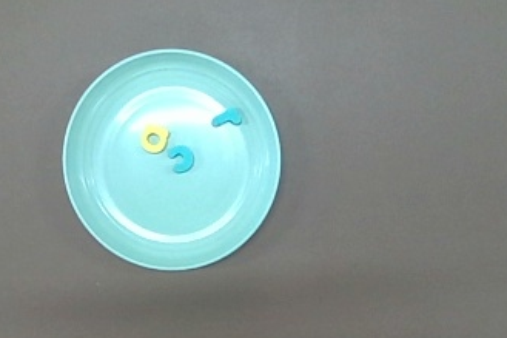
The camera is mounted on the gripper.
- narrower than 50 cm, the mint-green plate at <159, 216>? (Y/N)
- Y
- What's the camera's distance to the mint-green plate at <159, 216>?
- 57 cm
